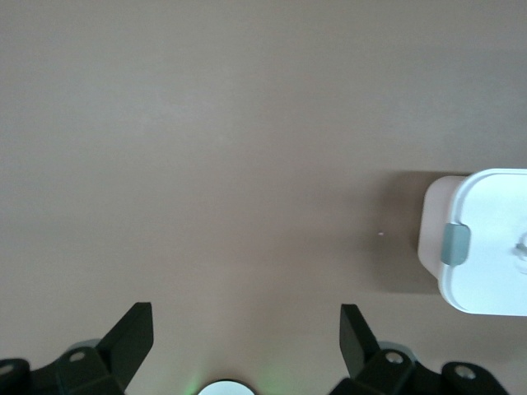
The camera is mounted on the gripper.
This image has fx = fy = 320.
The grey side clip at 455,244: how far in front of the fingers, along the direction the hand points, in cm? Approximately 31.9cm.
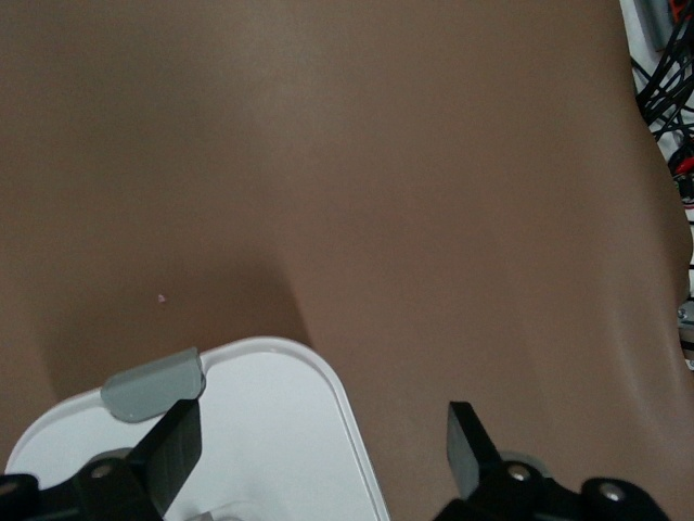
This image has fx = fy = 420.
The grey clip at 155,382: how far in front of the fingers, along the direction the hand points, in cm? Approximately 10.7cm.
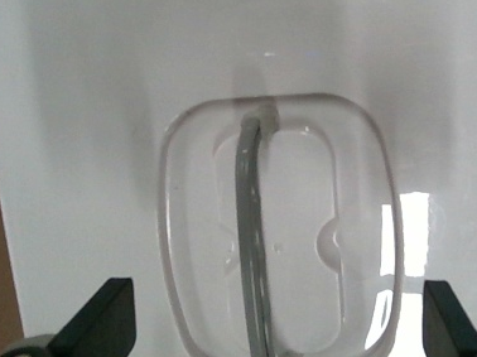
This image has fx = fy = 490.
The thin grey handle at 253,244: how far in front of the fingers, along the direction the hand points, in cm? Approximately 2.6cm.
